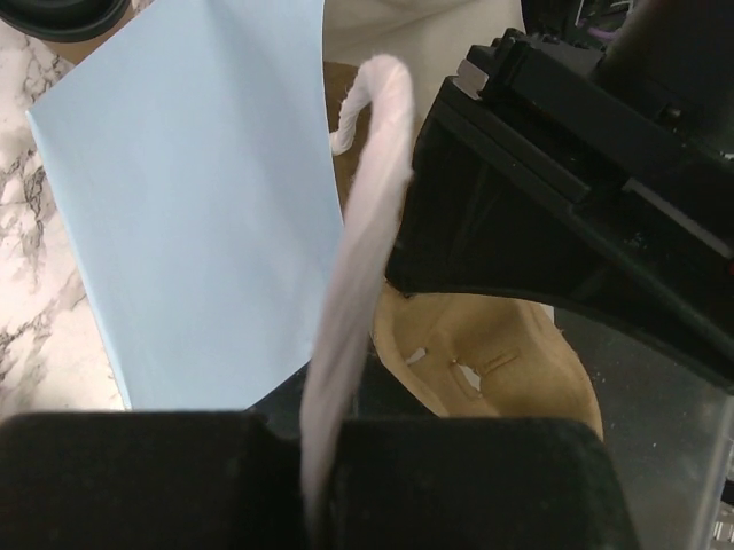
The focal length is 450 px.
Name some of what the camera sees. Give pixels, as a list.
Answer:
- bag handle (374, 206)

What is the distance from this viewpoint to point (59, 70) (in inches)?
13.64

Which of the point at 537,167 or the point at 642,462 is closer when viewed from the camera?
the point at 537,167

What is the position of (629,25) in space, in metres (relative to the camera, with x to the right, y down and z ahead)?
(0.060, -0.059, 0.104)

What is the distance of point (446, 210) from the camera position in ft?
0.47

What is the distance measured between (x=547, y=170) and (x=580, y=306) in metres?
0.04

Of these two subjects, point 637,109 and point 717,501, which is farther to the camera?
point 717,501

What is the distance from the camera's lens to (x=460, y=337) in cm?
21.6

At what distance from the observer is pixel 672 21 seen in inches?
3.62

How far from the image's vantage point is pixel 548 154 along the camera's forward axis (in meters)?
0.11

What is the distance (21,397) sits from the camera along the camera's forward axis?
351 mm

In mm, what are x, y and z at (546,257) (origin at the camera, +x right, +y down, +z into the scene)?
(49, -6, 123)

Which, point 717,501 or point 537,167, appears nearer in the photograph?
point 537,167

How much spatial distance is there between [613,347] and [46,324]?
0.57 m

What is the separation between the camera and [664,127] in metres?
0.09

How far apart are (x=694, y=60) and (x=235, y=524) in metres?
0.11

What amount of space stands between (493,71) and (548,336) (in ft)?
0.45

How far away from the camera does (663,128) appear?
91 mm
